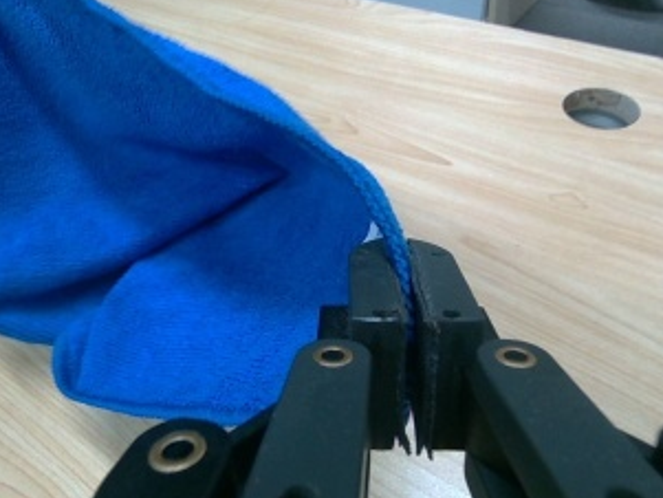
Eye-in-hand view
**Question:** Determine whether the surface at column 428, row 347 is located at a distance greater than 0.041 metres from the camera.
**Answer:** Yes

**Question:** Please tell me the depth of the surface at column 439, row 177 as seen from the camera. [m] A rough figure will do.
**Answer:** 0.30

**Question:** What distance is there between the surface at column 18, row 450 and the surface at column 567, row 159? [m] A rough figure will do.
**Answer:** 0.33

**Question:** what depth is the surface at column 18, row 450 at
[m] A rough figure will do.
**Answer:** 0.22

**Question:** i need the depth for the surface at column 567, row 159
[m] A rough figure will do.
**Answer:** 0.29

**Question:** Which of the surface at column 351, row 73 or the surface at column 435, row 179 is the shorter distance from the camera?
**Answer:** surface at column 435, row 179

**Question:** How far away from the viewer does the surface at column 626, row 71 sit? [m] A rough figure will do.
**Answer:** 0.34

